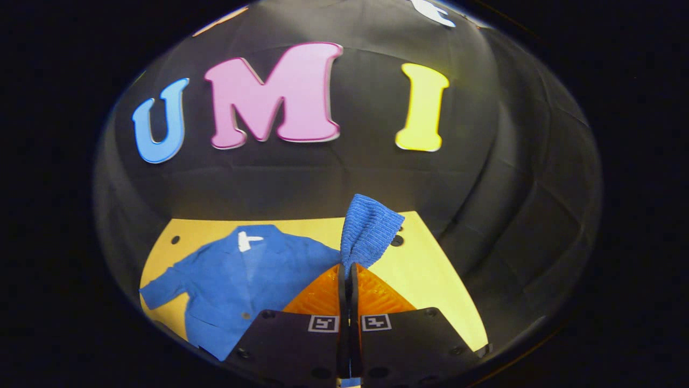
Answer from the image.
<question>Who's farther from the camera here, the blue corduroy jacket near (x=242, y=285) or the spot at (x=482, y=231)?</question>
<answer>the spot at (x=482, y=231)</answer>
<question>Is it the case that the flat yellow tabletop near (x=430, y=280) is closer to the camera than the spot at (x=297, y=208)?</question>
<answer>yes</answer>
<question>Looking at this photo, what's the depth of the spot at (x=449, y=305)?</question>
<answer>31.3 cm</answer>
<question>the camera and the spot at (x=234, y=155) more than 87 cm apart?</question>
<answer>no</answer>
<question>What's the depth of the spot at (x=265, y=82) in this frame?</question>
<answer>29.9 cm</answer>
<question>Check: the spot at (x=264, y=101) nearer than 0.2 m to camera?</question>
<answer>no</answer>
